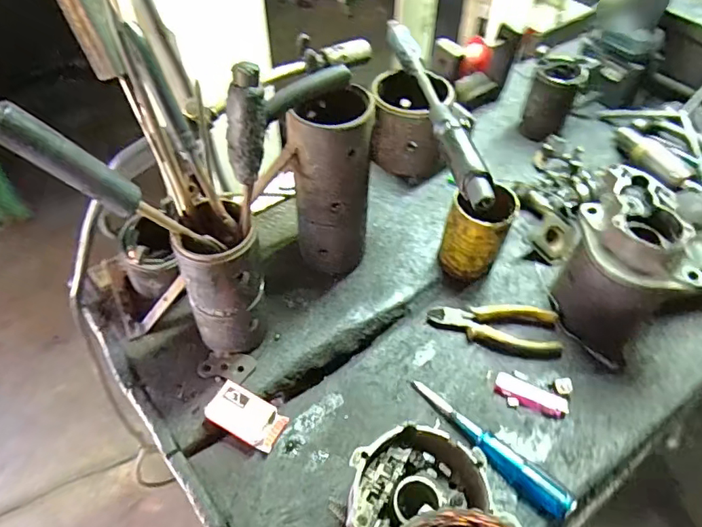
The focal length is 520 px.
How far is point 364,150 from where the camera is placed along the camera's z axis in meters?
0.54

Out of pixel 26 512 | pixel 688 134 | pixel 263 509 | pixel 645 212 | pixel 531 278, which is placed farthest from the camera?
pixel 26 512

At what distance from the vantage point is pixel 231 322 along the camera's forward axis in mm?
549

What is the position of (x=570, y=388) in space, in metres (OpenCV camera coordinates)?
(0.246, 0.140, 0.578)

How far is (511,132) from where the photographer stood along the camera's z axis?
2.847ft

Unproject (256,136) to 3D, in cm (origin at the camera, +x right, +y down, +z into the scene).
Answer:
(-8.0, -10.8, 43.7)

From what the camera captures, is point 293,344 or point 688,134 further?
point 688,134

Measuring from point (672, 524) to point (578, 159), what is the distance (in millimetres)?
938

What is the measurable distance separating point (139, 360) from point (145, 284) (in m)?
0.09

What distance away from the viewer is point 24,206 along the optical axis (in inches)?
70.61

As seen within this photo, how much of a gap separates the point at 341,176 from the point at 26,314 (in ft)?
4.53

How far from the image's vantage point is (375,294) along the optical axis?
2.172 feet

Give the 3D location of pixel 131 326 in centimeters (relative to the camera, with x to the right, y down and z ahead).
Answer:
(-26.1, 7.5, 61.3)

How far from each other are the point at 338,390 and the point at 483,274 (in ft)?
0.80

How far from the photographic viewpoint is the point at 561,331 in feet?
2.07

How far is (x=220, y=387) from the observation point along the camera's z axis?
57.0 centimetres

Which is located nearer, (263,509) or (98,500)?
(263,509)

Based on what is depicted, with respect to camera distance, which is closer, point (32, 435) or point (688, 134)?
point (688, 134)

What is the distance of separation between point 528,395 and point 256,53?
23.50 inches

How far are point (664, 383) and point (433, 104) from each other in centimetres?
41.3

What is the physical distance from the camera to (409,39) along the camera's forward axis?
1.834 ft

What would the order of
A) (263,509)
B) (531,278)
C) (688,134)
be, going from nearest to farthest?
(263,509)
(531,278)
(688,134)

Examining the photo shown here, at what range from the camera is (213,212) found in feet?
1.67
